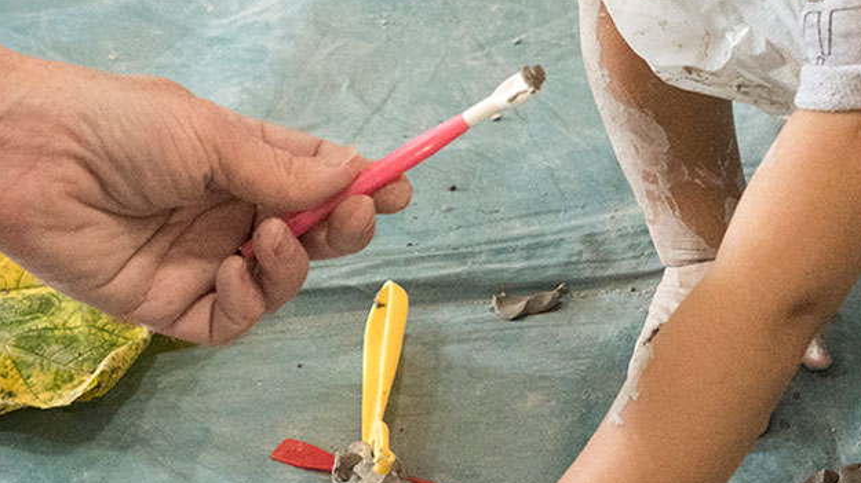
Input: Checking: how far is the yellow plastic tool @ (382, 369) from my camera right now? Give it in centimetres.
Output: 87.7cm.
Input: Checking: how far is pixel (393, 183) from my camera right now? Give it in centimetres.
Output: 70.8cm.
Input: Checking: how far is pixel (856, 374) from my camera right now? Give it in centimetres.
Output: 88.3cm.
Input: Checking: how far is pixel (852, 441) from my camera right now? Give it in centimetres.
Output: 85.3cm.
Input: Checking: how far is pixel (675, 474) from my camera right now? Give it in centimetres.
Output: 68.8cm.
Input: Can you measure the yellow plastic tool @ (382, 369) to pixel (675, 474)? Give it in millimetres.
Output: 229mm.
